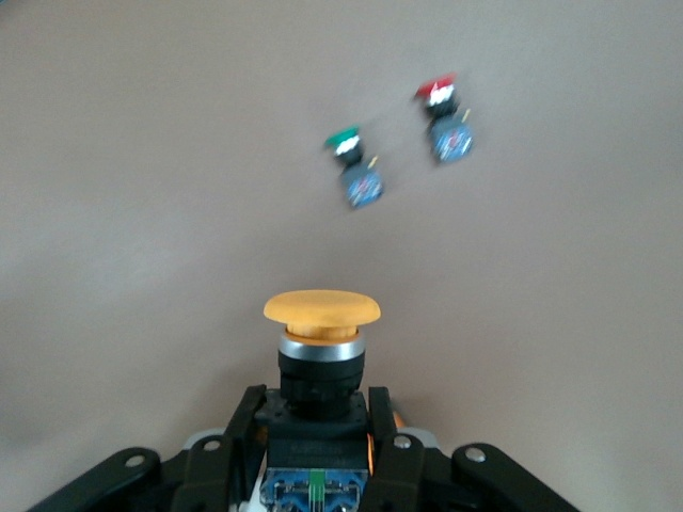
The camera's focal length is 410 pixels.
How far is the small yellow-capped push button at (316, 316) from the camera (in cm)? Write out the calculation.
Real size ≈ 4.3 cm
Edge pixels: (266, 316), (379, 316)
Apparent size = 379 - 266 = 113 px
Distance = focal length × real size / apparent size = 410 × 4.3 / 113 = 15.6 cm
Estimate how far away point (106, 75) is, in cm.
45.5
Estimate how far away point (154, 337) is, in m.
0.528
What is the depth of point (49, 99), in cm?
46.7
